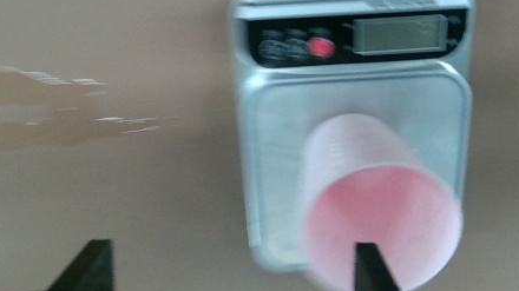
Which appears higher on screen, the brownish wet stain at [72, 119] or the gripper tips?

the brownish wet stain at [72, 119]

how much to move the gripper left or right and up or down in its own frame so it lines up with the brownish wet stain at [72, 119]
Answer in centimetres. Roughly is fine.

13 cm to the left, 2 cm up

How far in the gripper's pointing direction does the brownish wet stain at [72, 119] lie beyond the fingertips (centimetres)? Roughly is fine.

16 cm

